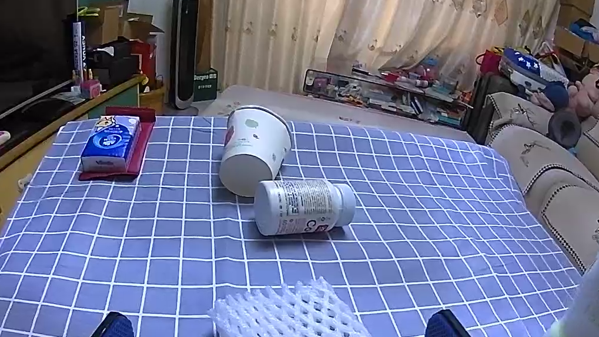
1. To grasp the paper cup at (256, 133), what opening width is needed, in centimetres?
Maybe 6.1 centimetres.
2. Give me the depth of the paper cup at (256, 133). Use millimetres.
Approximately 354 millimetres.
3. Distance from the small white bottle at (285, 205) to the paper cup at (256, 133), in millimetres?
About 100 millimetres, straight-line.
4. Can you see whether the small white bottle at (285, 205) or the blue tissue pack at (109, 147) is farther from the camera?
The blue tissue pack, by depth.
